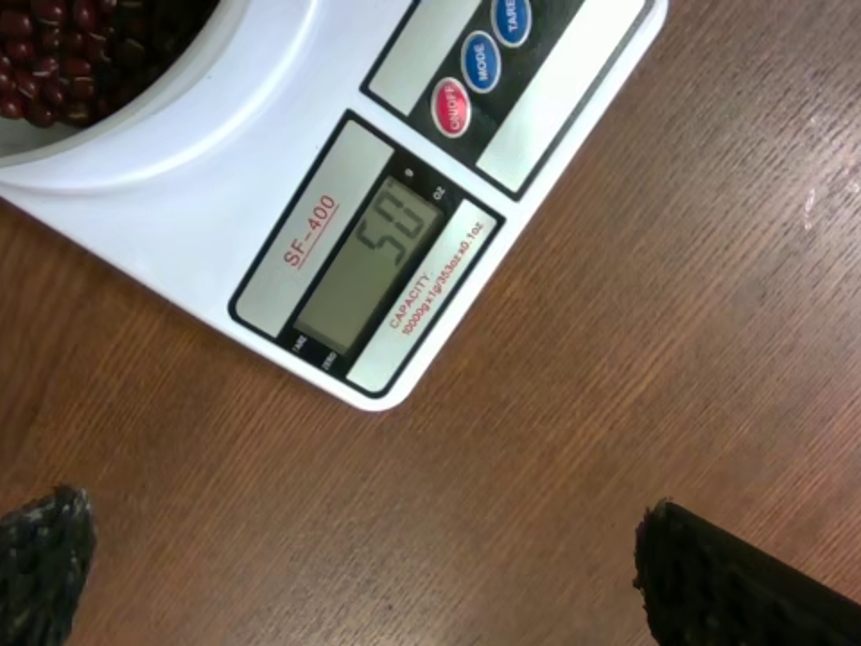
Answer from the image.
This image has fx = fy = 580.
[request] How much does the display measure along its longest side? No need to be exact. Tell me briefly.
[reply] 2 inches.
[request] What is the depth value of the white scale? No need to be exact. Tell me briefly.
[reply] It's roughly 7 inches from the lens.
[request] Verify: width of the display > 1.3 inches? Answer yes or no.
[reply] No.
[request] How much distance separates the camera from the display? No need to be exact. Tell me briefly.
[reply] I'd estimate 7 inches.
